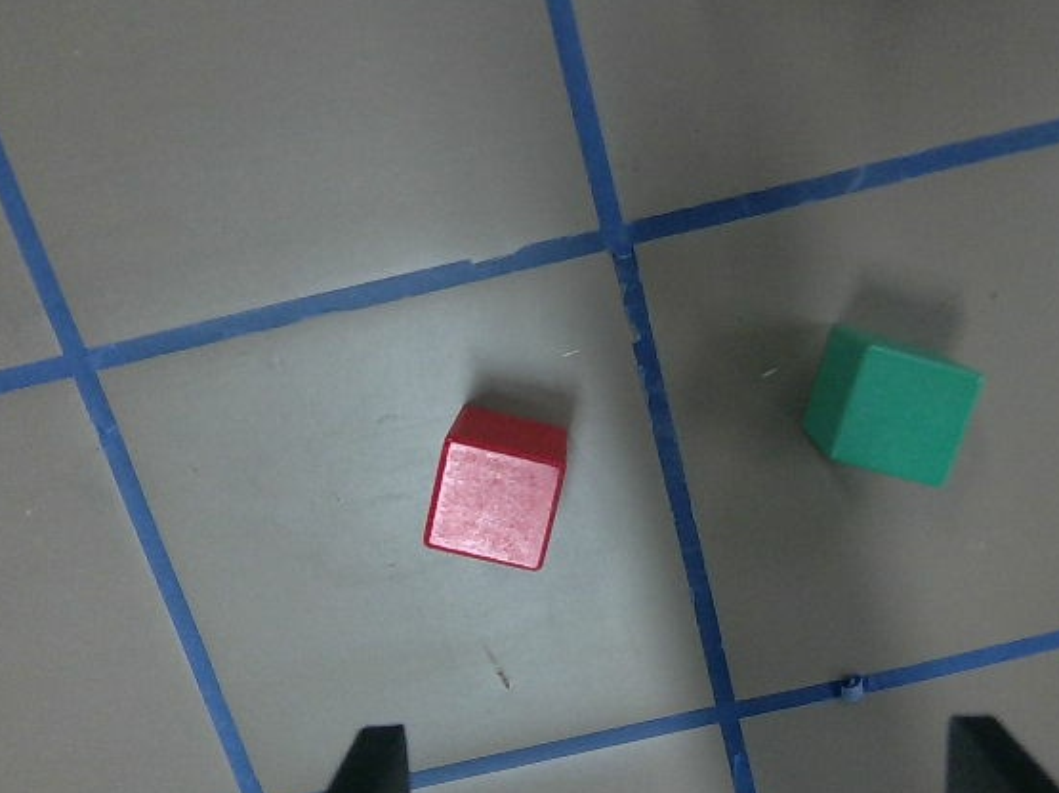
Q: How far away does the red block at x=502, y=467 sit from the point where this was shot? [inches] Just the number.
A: 14
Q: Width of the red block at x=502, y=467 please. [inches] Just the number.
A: 2
